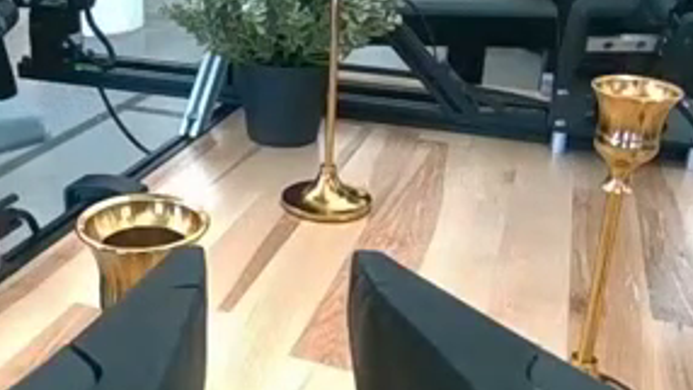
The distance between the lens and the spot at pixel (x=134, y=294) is 8.7 centimeters.
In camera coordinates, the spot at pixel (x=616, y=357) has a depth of 44.3 centimeters.
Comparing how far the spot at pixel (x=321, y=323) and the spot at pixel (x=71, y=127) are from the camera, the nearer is the spot at pixel (x=321, y=323).
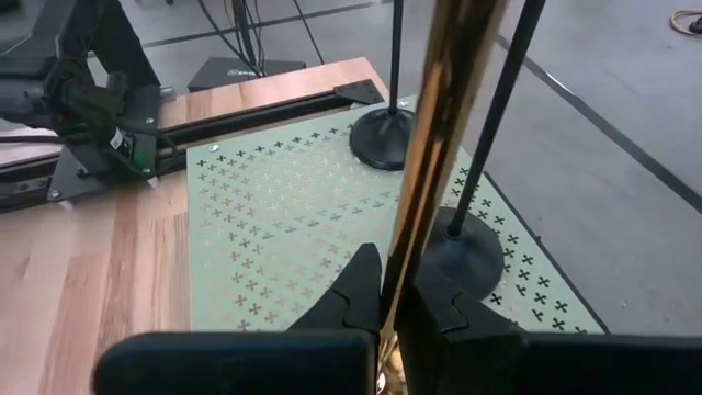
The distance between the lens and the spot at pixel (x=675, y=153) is 157.5 centimeters.
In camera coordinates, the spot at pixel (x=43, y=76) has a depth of 34.8 centimeters.
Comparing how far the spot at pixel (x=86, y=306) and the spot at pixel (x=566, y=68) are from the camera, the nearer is the spot at pixel (x=86, y=306).
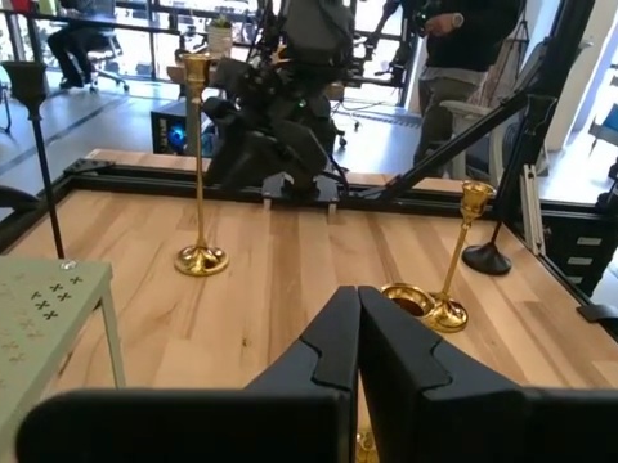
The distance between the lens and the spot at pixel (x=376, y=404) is 8.2 centimeters.
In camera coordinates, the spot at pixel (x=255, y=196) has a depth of 73.1 centimeters.
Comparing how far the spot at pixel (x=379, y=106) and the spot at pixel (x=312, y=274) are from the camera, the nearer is the spot at pixel (x=312, y=274).
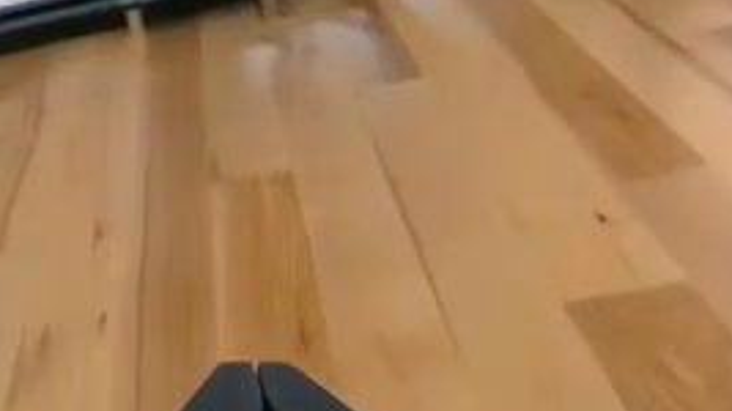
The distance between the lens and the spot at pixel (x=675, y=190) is 42.8 centimeters.
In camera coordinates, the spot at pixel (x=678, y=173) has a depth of 43.9 centimeters.
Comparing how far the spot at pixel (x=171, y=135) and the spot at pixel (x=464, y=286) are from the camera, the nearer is the spot at pixel (x=464, y=286).
